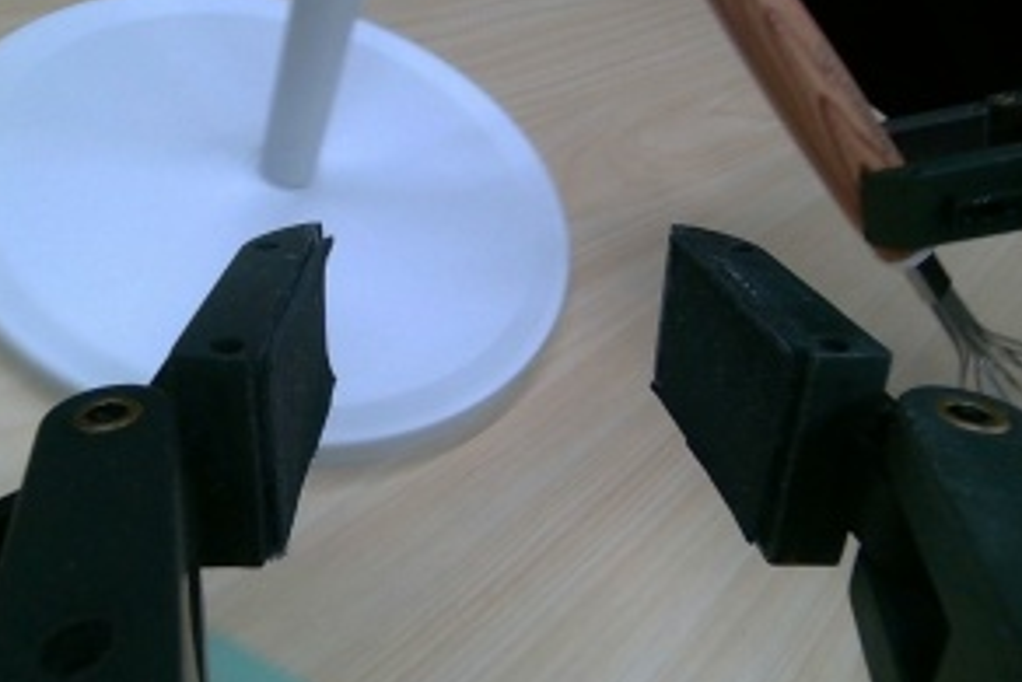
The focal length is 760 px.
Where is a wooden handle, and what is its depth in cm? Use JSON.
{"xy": [827, 113], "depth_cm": 20.0}
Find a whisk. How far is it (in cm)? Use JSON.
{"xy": [1013, 368], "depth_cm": 34.6}
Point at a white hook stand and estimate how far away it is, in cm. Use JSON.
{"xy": [134, 145], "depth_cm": 24.4}
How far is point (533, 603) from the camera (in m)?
0.203
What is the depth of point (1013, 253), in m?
0.416
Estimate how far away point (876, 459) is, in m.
0.075
